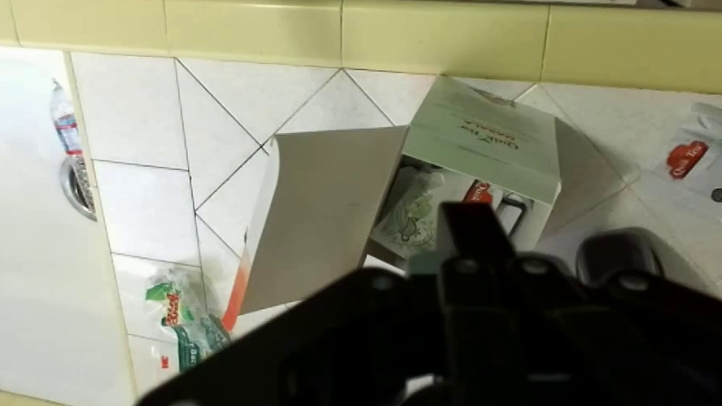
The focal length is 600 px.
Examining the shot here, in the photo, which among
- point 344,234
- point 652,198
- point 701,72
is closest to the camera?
point 344,234

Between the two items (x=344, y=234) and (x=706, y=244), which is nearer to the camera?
(x=344, y=234)

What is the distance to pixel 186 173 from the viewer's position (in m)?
0.570

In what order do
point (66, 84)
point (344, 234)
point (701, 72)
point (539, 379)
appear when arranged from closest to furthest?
point (539, 379), point (344, 234), point (701, 72), point (66, 84)

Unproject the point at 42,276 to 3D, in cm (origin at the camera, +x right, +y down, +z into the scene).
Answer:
(-49.9, 11.5, 93.5)

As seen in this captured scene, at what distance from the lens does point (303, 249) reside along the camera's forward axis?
1.117ft

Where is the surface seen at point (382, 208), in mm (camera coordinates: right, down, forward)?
(15, 4, 435)

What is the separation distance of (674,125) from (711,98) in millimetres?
30

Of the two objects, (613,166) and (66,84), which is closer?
(613,166)

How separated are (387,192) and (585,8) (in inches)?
7.62

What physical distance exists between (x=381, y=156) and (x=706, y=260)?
0.295 m

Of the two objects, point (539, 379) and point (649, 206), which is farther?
point (649, 206)

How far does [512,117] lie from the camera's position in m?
0.426

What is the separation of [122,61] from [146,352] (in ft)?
1.136

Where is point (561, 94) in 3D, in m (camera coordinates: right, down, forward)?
(0.150, -0.081, 0.447)

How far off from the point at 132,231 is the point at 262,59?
25.0cm

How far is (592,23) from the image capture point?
0.418 metres

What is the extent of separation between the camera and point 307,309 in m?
0.112

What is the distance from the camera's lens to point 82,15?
51.4 cm

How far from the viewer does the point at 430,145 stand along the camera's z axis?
0.344 meters

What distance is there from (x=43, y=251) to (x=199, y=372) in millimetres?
937

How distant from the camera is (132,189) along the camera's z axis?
0.596 metres

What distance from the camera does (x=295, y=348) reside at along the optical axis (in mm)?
100
